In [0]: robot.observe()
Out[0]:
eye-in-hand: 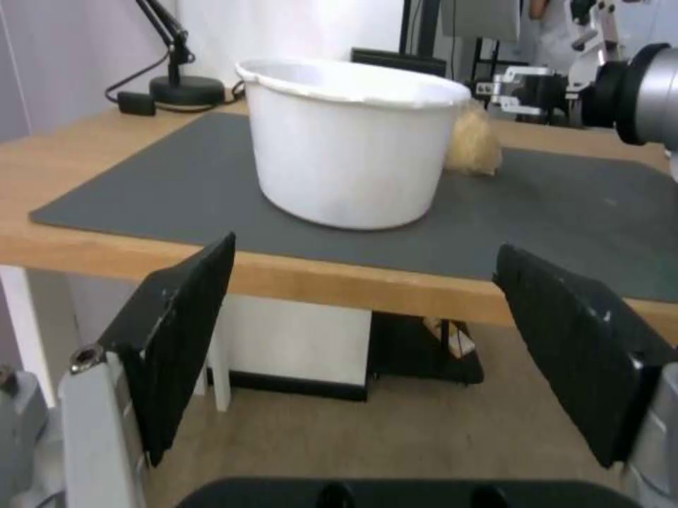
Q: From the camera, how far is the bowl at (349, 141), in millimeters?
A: The bowl at (349, 141) lies at roughly 277 mm from the camera.
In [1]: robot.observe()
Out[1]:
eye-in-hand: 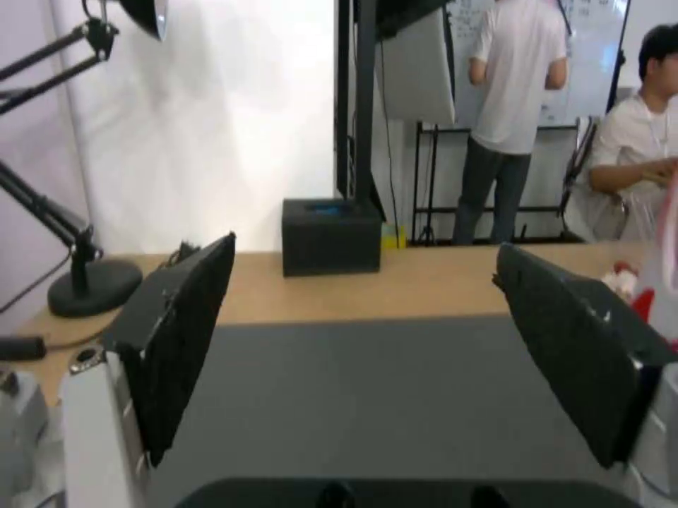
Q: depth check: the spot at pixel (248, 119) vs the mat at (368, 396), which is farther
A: In this photo, of the spot at pixel (248, 119) and the mat at (368, 396), the more distant one is the spot at pixel (248, 119).
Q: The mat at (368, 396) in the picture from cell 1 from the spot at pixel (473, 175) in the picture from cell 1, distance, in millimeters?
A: The straight-line distance between the mat at (368, 396) in the picture from cell 1 and the spot at pixel (473, 175) in the picture from cell 1 is 1989 mm.
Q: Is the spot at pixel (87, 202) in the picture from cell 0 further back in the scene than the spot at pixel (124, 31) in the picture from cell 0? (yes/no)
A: no
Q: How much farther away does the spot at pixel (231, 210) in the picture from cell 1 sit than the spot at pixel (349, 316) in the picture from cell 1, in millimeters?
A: Taking the spot at pixel (349, 316) in the picture from cell 1 as the reference, the spot at pixel (231, 210) in the picture from cell 1 is farther away by 202 mm.
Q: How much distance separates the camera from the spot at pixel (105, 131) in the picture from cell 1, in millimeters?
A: The scene depth at the spot at pixel (105, 131) in the picture from cell 1 is 728 mm.
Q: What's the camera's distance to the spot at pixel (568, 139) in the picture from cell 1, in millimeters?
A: Along the camera's viewing axis, the spot at pixel (568, 139) in the picture from cell 1 is 2939 mm out.
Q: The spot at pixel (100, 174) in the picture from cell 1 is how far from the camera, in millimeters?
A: Looking through the camera, the spot at pixel (100, 174) in the picture from cell 1 is about 749 mm away.
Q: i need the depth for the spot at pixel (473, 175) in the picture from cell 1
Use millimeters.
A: The scene depth at the spot at pixel (473, 175) in the picture from cell 1 is 2175 mm.
